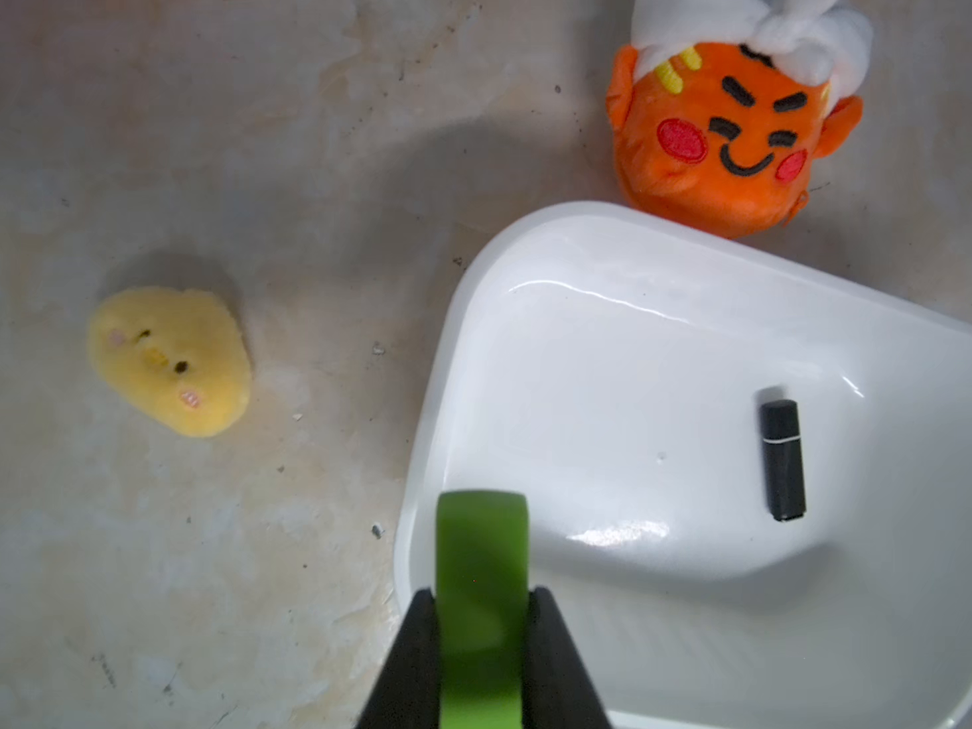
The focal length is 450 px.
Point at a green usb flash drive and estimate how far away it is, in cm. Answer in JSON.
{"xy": [482, 549], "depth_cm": 7.8}
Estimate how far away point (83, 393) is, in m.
0.190
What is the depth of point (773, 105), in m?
0.161
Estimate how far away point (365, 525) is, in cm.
20.7
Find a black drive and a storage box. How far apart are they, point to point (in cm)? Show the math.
Black drive: pixel (782, 460), depth ~ 22.0 cm
Storage box: pixel (596, 383), depth ~ 21.5 cm
Difference across the image ~ 10.0 cm
Depth difference = 22.0 - 21.5 = 0.5 cm
Straight-line distance = sqrt(difference across the image**2 + depth difference**2) = sqrt(10.0**2 + 0.5**2) = 10.0 cm
